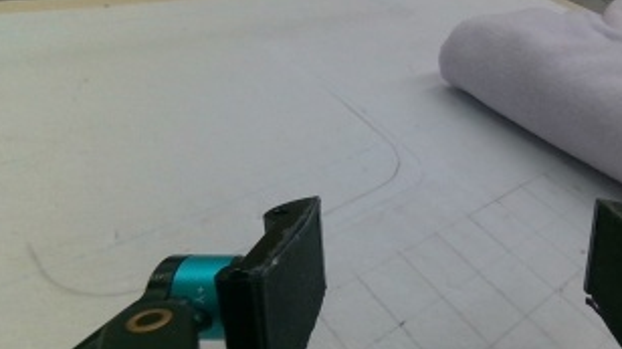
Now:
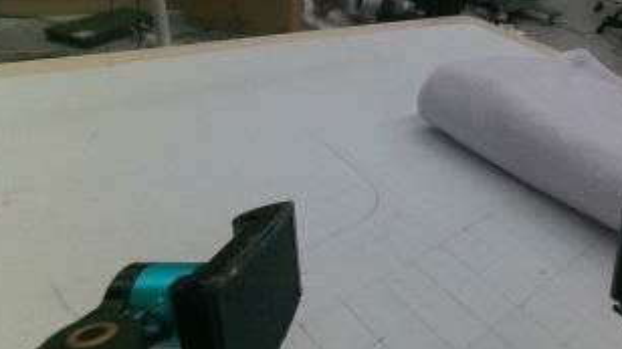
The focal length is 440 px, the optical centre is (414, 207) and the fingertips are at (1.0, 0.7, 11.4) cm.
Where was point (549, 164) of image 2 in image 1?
[591, 130]
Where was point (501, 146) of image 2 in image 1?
[533, 111]
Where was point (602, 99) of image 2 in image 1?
out of view
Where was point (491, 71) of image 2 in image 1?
[522, 25]
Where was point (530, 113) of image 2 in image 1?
[564, 73]
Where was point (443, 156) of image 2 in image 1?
[469, 119]
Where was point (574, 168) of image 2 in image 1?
[618, 136]
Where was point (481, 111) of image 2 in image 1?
[509, 72]
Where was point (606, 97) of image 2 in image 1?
out of view
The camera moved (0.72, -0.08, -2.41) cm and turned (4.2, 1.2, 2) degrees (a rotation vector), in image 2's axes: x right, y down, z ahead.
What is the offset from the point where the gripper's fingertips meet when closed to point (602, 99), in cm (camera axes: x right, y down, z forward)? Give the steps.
In image 1: out of view, so can't triangulate
Depth by eye ≈ 32.2 cm
Right of the camera ≈ 13.9 cm
Down from the camera ≈ -8.0 cm
From the fingertips = (right, down, depth) − fingertips = (13.9, -8.0, 32.2) − (1.0, 0.7, 11.4) = (12.9, -8.7, 20.8) cm
Would the fingertips close on that exact spot? no
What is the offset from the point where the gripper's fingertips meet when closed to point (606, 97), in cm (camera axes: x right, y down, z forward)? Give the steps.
In image 1: out of view, so can't triangulate
Depth by eye ≈ 32.7 cm
Right of the camera = (x − centre x) × depth ÷ focal length = (606 − 414) × 32.7 ÷ 440 = 14.3 cm
Down from the camera = (y − centre y) × depth ÷ focal length = (97 − 207) × 32.7 ÷ 440 = -8.2 cm
From the fingertips = (right, down, depth) − fingertips = (14.3, -8.2, 32.7) − (1.0, 0.7, 11.4) = (13.3, -8.9, 21.3) cm
Would the fingertips close on that exact spot? no
